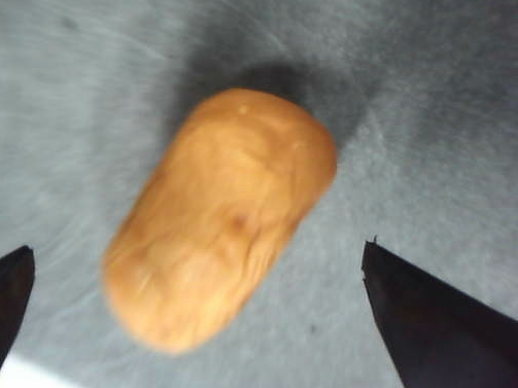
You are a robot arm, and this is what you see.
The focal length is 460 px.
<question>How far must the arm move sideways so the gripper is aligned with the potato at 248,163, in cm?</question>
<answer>1.3 cm to the right, approximately.</answer>
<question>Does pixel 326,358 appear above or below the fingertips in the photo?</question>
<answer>In the photo, pixel 326,358 is below the fingertips.</answer>
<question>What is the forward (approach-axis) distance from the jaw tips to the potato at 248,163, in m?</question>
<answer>It's 0.011 m.</answer>
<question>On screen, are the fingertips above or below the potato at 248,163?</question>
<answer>The fingertips appear below the potato at 248,163 in the 2D image.</answer>
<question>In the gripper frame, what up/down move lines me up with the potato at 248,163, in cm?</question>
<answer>Move 2.3 cm up.</answer>
